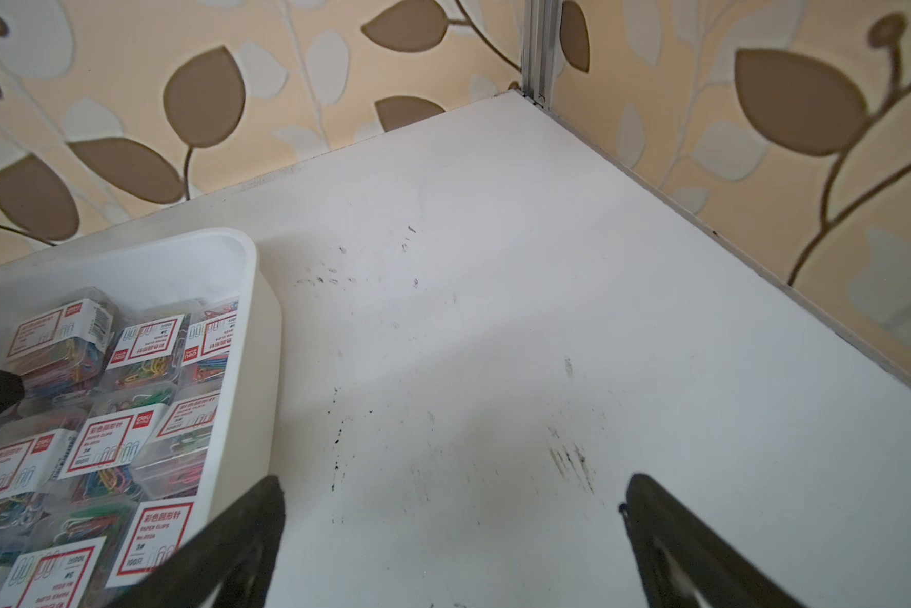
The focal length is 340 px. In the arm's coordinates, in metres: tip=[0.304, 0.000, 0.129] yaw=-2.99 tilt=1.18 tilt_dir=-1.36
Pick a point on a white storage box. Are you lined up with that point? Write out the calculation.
White storage box: at (202, 263)
Where the gripper would land if lowered vertically: (484, 559)
Offset right in the picture ≈ -0.218 m
Offset up in the picture ≈ 0.181 m
Picture right, in the arm's axes = (cos(yaw), sin(yaw)) = (cos(-2.99), sin(-2.99)) = (-0.989, -0.151)
Picture up, in the arm's axes = (-sin(yaw), cos(yaw)) = (0.151, -0.989)
Move = offset right × picture right + offset up × picture up = -0.218 × (-0.989, -0.151) + 0.181 × (0.151, -0.989) = (0.243, -0.146) m
Target = tip + move = (0.304, 0.000) + (0.243, -0.146) = (0.547, -0.146) m
Length of the move = √(0.243² + (-0.146)²) = 0.283 m
Lined up (within 0.02 m)? 0.283 ≥ 0.02, so no
